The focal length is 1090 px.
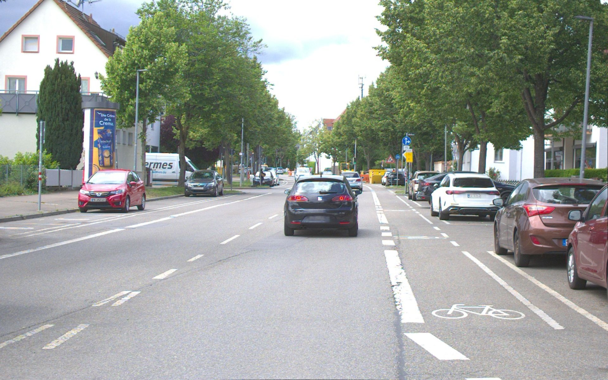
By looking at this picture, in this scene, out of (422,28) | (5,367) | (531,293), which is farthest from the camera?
(422,28)

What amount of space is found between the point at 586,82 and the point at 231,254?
16.6 meters

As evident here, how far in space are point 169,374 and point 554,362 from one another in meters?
3.16

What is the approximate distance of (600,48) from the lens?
104 ft

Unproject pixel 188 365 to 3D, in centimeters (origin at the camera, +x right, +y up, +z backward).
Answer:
(-92, -144, -878)

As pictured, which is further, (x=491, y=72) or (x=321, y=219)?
(x=491, y=72)

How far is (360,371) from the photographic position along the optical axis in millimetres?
8495

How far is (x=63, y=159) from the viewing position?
55.1 m

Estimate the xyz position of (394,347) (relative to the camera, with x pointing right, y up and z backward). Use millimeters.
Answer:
(819, -1422, -9624)

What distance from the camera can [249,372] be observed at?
834cm

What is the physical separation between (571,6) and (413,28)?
16.3ft

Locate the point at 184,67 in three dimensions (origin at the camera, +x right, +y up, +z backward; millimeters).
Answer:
(-5966, 5973, -54902)

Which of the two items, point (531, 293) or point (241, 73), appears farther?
point (241, 73)

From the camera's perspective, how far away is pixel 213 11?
66.3 m

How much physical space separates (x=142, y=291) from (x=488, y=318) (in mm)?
4674

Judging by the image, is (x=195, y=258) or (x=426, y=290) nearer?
(x=426, y=290)

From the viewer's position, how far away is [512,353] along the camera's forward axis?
30.7ft

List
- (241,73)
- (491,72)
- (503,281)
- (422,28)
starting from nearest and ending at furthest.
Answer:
(503,281)
(491,72)
(422,28)
(241,73)

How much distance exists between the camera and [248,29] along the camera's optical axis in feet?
218

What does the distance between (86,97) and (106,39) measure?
9086 millimetres

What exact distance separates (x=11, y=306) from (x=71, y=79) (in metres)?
44.2

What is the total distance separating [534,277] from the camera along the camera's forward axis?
16226 millimetres

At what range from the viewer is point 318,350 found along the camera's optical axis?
31.3 feet
